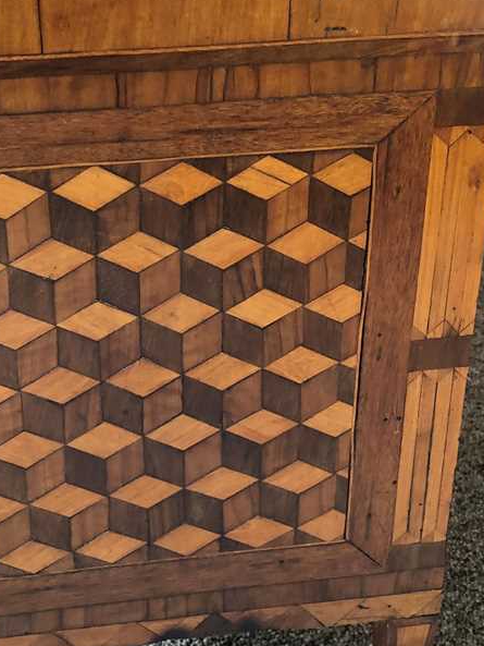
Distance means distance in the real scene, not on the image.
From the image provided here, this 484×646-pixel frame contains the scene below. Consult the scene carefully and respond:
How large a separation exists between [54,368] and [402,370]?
0.72 ft

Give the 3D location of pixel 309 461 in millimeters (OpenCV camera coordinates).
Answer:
(43, 89, 766)

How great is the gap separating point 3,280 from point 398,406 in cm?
27

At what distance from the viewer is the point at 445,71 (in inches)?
25.6

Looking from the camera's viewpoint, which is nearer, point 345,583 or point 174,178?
point 174,178

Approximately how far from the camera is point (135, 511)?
2.49 feet

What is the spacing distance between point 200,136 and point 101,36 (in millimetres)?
79

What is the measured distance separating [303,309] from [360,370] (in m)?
0.06

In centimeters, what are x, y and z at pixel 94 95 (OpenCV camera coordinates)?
(-8, -12, 61)

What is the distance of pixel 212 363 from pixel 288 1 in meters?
0.23

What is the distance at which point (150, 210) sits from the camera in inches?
25.7

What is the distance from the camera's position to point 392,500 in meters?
0.79

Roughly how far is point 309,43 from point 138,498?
31cm

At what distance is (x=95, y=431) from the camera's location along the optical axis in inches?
28.5

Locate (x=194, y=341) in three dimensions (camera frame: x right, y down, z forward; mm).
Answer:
(-29, 11, 706)

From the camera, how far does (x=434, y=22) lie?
63 centimetres

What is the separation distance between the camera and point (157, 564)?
0.78 metres

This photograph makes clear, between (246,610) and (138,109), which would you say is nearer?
(138,109)

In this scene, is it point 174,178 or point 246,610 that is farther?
point 246,610

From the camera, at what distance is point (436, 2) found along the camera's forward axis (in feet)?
2.05

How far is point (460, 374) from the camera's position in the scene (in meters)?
0.75
